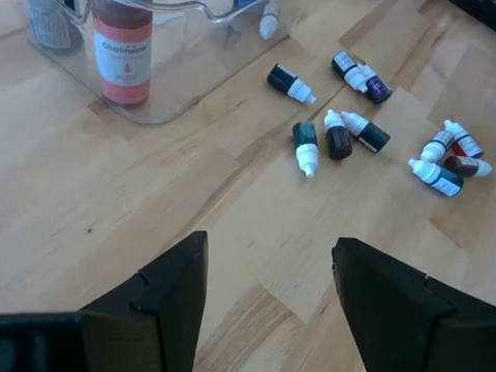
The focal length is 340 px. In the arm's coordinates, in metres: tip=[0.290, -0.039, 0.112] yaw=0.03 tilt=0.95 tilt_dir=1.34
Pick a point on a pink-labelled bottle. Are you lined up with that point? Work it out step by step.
Pink-labelled bottle: at (122, 21)
Going straight down, the gripper lands at: (198, 315)
Gap right in the picture ~ -0.074 m
Gap up in the picture ~ 0.146 m
Picture right, in the arm's axes = (cos(yaw), sin(yaw)) = (cos(0.03), sin(0.03)) = (1.000, 0.030)
Picture up, in the arm's axes = (-sin(yaw), cos(yaw)) = (-0.030, 1.000)
Move = gap right * picture right + gap up * picture up = -0.074 * (1.000, 0.030) + 0.146 * (-0.030, 1.000) = (-0.078, 0.144) m
Target = tip + move = (0.290, -0.039) + (-0.078, 0.144) = (0.212, 0.105) m
Distance to move = sqrt((-0.078)**2 + 0.144**2) = 0.164 m
Lined up (within 0.02 m)? 0.164 >= 0.02, so no
